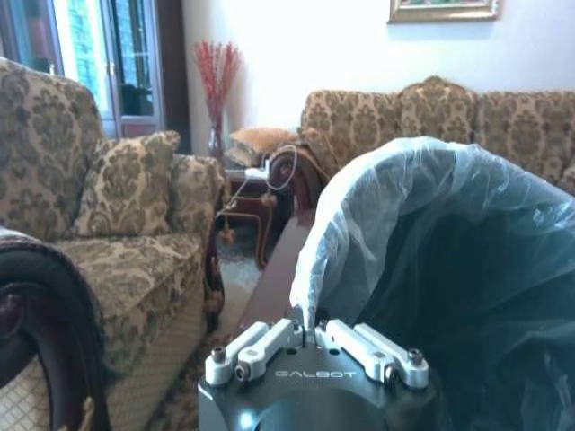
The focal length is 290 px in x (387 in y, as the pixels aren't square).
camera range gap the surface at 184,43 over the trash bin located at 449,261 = 238 centimetres
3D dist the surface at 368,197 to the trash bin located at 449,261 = 9 centimetres
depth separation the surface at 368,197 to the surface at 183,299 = 88 centimetres
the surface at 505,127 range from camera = 202 centimetres
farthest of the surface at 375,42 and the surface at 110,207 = the surface at 375,42
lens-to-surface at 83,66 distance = 247 centimetres
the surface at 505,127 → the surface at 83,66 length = 333 centimetres
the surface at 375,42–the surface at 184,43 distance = 168 centimetres
